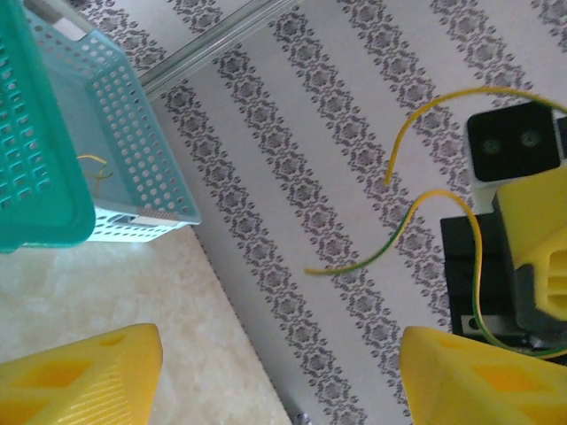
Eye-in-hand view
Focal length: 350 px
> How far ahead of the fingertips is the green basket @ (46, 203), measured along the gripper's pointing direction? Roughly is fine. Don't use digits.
thirteen centimetres
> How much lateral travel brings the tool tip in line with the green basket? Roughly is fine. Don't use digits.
left by fifteen centimetres
